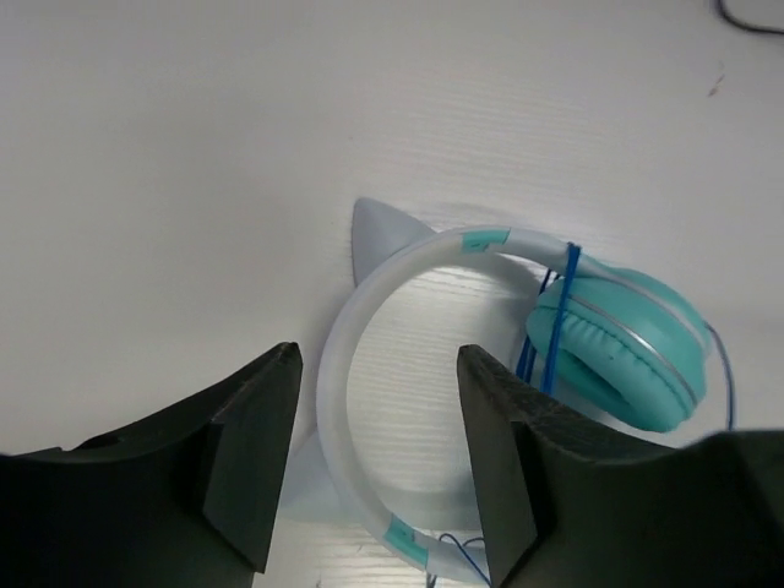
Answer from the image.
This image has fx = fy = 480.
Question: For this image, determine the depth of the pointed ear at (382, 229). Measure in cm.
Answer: 27.2 cm

